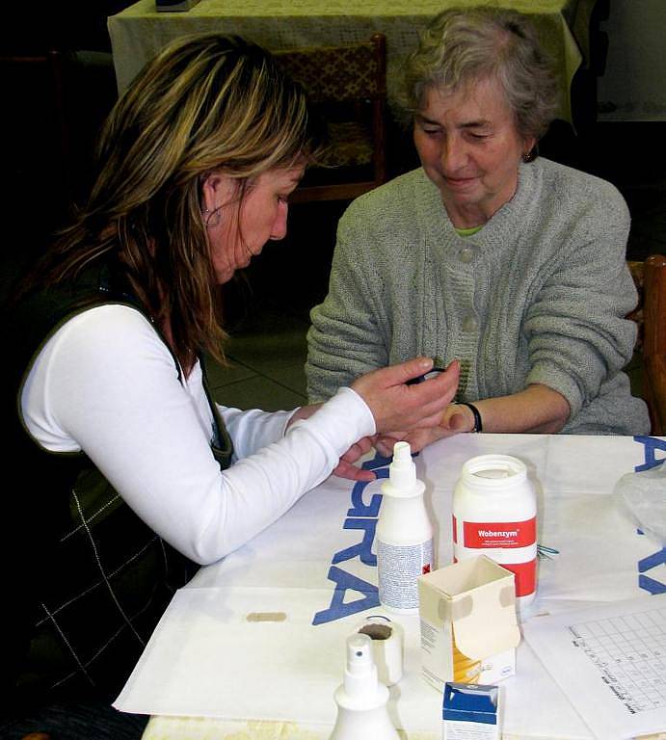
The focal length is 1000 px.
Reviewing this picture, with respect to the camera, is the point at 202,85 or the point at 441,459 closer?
the point at 202,85

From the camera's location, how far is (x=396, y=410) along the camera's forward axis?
53.4 inches

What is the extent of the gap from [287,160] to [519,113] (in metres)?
0.60

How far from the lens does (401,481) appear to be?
40.0 inches

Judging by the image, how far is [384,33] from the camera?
3656 mm

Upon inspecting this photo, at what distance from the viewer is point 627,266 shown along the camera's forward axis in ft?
6.11

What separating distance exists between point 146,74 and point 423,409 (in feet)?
1.88

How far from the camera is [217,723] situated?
36.8 inches

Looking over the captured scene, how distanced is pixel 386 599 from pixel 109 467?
0.35m

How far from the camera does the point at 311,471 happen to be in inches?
49.6

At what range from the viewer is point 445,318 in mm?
1849

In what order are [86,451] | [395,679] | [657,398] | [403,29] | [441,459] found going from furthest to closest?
[403,29] → [657,398] → [441,459] → [86,451] → [395,679]

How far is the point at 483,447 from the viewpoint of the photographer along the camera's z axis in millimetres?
1455

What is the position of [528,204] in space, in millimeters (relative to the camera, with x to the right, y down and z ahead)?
(350, -295, 1794)

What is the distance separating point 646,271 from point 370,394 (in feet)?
2.17

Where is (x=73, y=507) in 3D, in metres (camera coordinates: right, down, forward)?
(-0.32, 0.17, 1.23)

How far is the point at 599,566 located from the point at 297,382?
2294mm

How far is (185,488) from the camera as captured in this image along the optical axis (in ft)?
3.78

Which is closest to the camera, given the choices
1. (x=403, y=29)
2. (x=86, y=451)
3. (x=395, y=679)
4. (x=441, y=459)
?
(x=395, y=679)

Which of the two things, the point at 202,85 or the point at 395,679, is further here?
the point at 202,85

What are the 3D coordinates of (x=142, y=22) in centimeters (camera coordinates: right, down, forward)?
(-72, -131, 379)

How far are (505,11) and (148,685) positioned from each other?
132 centimetres

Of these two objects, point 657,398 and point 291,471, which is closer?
point 291,471
